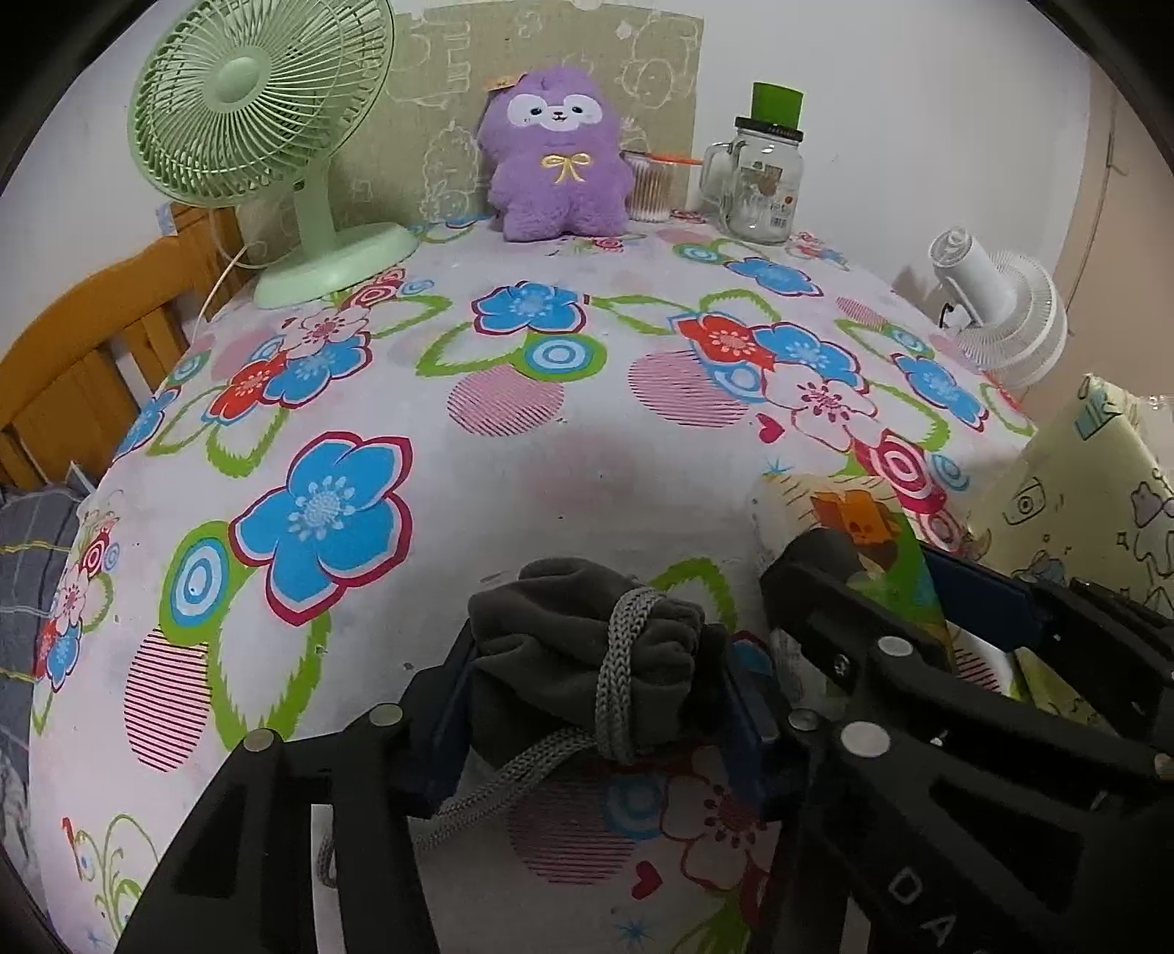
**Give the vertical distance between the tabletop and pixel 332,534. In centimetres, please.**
0.0 cm

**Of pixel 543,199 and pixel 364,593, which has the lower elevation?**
pixel 364,593

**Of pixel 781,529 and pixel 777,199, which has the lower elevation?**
pixel 781,529

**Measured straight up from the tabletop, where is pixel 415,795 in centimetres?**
4.5 cm

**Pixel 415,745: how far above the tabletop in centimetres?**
4.2 cm

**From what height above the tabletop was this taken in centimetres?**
12.4 cm

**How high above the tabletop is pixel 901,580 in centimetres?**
3.2 cm

